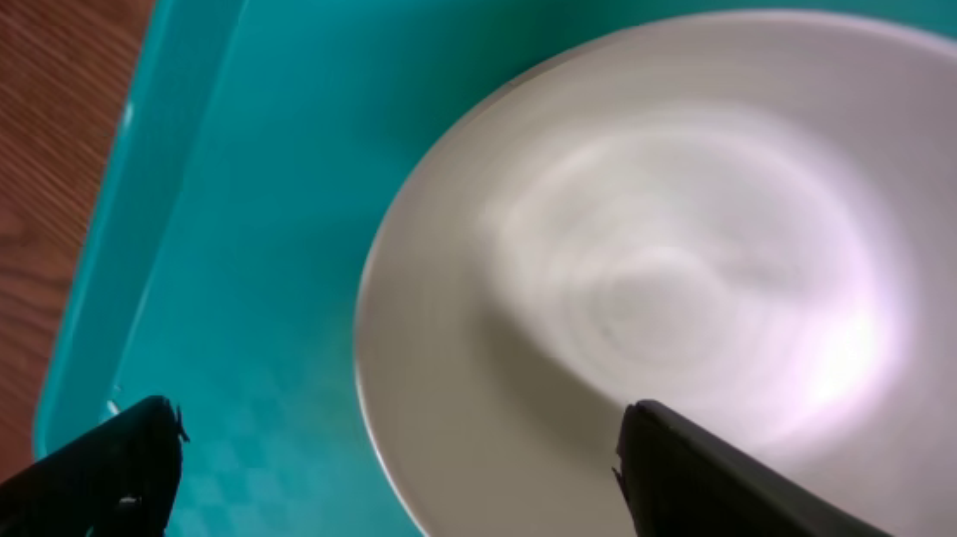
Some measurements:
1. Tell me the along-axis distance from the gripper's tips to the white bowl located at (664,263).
approx. 50mm
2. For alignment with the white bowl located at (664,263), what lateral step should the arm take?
65mm to the right
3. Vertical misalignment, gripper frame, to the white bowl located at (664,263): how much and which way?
5mm up
